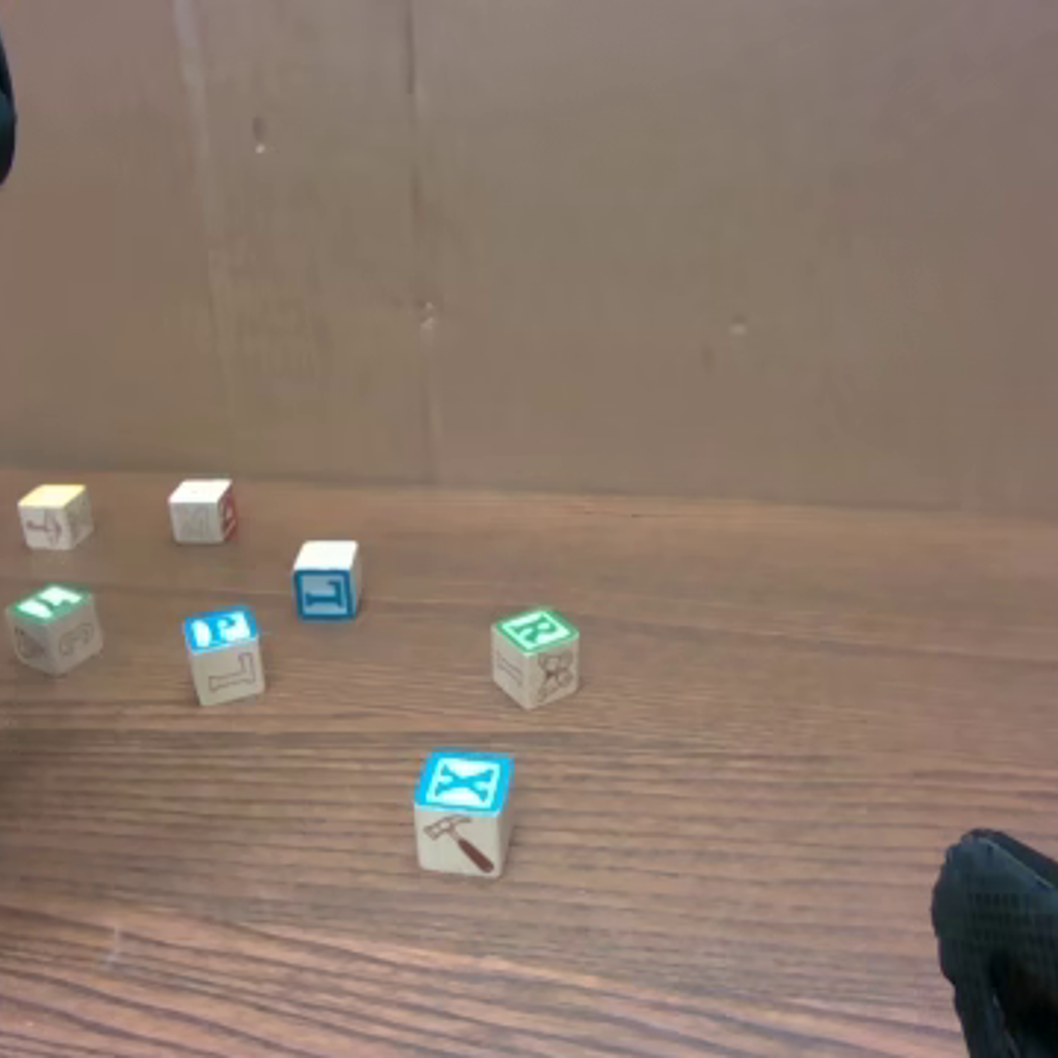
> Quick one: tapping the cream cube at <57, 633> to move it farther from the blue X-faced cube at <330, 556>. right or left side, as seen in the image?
right
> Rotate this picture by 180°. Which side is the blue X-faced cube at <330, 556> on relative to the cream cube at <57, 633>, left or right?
left
